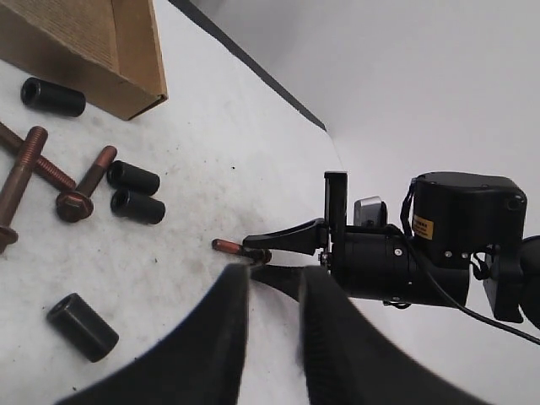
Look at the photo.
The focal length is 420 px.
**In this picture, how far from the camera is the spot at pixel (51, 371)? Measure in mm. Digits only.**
199

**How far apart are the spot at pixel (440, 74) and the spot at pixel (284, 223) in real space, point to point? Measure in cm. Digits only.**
51.1

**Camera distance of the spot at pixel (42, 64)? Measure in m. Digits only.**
0.264

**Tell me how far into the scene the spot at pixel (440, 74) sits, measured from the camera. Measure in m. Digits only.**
0.815

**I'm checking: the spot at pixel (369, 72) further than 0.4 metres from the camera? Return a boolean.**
True

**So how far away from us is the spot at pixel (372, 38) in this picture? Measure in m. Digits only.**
0.916

